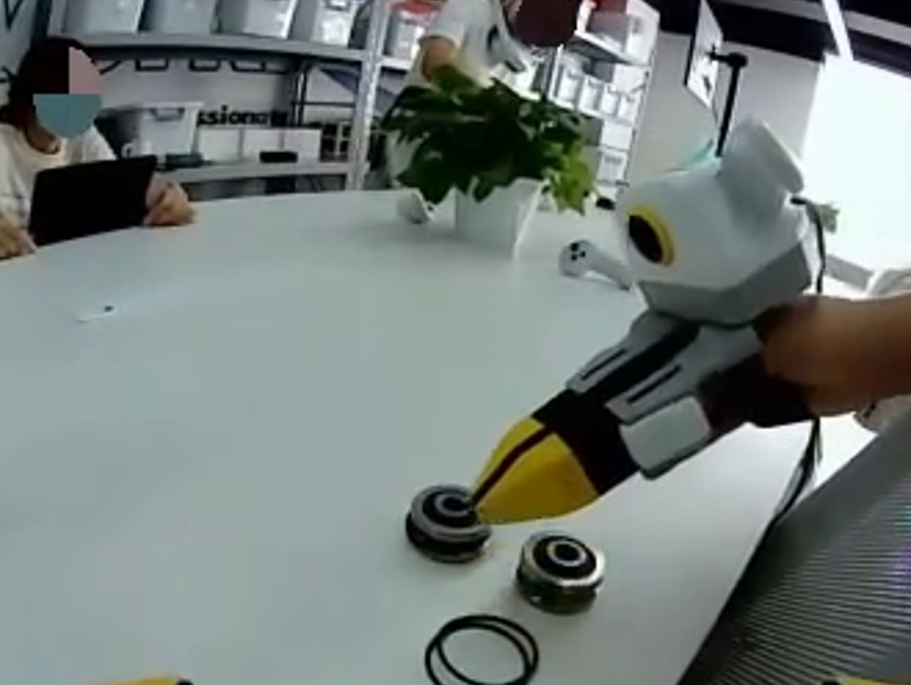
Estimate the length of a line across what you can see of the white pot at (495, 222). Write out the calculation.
True size ≈ 13.3 cm
Opposite edges: (455, 227), (532, 214)
Size in pixels = √((532 - 455)² + (227 - 214)²) = 78 px
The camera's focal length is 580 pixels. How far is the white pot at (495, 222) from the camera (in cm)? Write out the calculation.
Distance = focal length × true size / size in pixels = 580 × 13.3 / 78 = 98.9 cm
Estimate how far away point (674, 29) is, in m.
4.91
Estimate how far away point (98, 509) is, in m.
0.25
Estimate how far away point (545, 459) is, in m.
0.23
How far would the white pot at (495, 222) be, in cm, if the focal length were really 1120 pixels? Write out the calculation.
Distance = focal length × true size / size in pixels = 1120 × 13.3 / 78 = 191.0 cm
